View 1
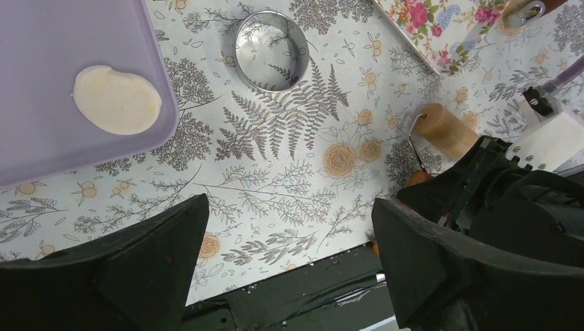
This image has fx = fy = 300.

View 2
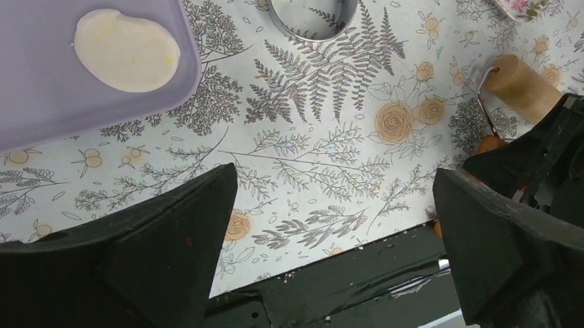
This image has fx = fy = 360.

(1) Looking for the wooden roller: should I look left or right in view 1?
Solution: right
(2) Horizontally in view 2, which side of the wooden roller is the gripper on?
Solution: left
